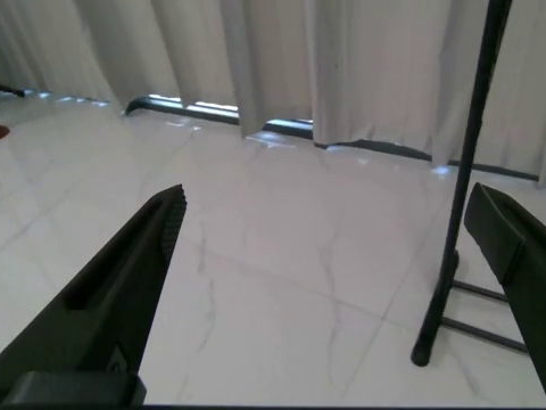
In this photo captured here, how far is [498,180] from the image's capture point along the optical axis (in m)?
1.409

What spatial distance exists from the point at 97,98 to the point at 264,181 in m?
1.664

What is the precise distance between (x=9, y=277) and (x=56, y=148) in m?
1.043

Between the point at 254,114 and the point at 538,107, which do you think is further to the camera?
the point at 254,114

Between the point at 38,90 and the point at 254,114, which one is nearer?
the point at 254,114

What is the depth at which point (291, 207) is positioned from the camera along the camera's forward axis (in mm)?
1415

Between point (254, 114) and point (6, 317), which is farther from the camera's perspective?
point (254, 114)

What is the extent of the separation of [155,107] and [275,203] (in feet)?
4.530

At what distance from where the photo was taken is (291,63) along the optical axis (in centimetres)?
171.6

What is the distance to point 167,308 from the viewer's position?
3.483 ft

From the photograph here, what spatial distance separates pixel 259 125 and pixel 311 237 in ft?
2.785

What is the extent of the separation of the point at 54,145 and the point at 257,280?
1652mm

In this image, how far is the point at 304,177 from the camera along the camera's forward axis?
1593mm

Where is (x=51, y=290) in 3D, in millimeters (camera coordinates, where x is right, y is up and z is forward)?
(-678, -265, 1178)

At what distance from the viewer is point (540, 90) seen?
127.3 cm

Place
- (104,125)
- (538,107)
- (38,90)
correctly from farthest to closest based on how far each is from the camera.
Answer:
(38,90) > (104,125) > (538,107)

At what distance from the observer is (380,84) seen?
5.254ft

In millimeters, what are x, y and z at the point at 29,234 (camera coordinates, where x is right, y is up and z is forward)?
(-924, -111, 1461)

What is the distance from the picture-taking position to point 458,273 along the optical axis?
1057 millimetres

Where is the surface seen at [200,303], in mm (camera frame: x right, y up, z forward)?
(-204, -283, 1077)

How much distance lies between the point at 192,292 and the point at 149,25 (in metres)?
1.615

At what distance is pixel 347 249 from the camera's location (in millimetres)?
1194

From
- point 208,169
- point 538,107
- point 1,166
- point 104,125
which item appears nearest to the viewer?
point 538,107
